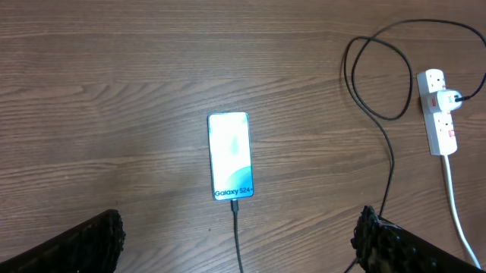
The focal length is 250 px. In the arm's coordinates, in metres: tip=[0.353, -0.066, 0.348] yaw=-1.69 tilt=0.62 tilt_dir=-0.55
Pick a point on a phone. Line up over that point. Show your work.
Phone: at (228, 124)
Spot straight below the gripper: (184, 175)
Offset right in the picture ≈ 0.077 m
Offset up in the picture ≈ 0.093 m
Picture right, in the arm's axes = (cos(yaw), sin(yaw)) = (cos(-1.69), sin(-1.69)) = (-0.119, -0.993)
Picture up, in the arm's axes = (-sin(yaw), cos(yaw)) = (0.993, -0.119)
Move = offset right × picture right + offset up × picture up = 0.077 × (-0.119, -0.993) + 0.093 × (0.993, -0.119) = (0.083, -0.088) m
New position = tip + move = (0.353, -0.066) + (0.083, -0.088) = (0.436, -0.154) m
Length of the move = √(0.083² + (-0.088)²) = 0.121 m
Lined up to begin with (within 0.02 m)? 0.121 ≥ 0.02, so no
